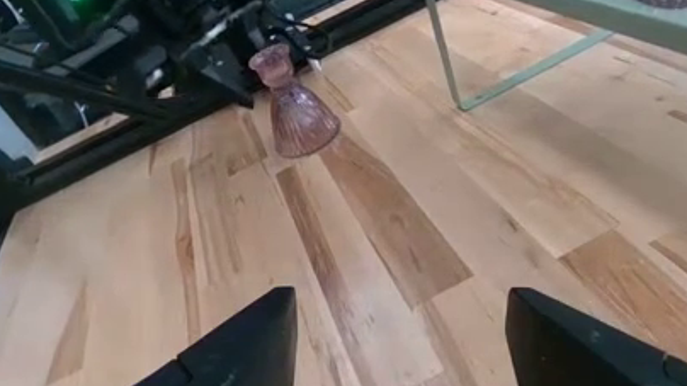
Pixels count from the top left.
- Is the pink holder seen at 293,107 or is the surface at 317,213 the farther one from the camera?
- The pink holder seen at 293,107.
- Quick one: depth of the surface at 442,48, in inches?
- 17.9 inches.
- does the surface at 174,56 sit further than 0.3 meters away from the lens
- Yes.
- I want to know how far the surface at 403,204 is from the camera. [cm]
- 41.2 centimeters.
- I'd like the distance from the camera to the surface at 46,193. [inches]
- 28.0 inches.
